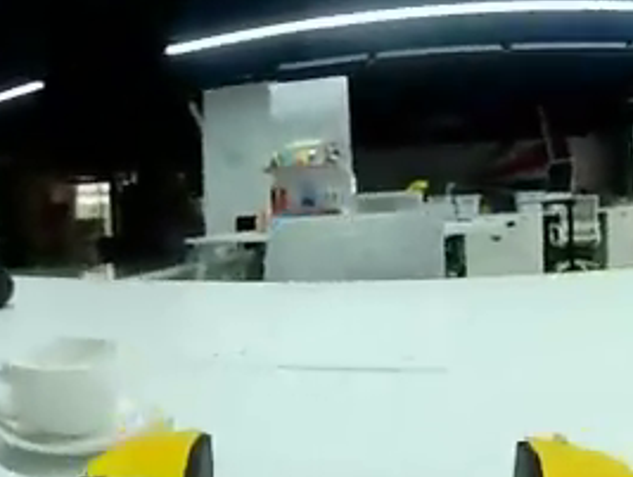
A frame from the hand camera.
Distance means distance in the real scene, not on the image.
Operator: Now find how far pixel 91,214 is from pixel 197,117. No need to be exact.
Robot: 1.6 m
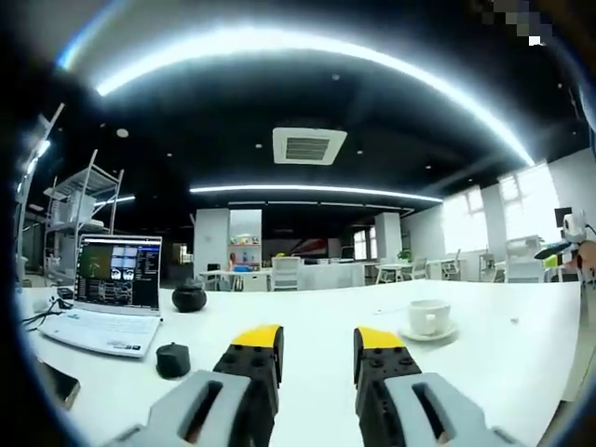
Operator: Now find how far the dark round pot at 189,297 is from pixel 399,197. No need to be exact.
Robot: 5.4 m
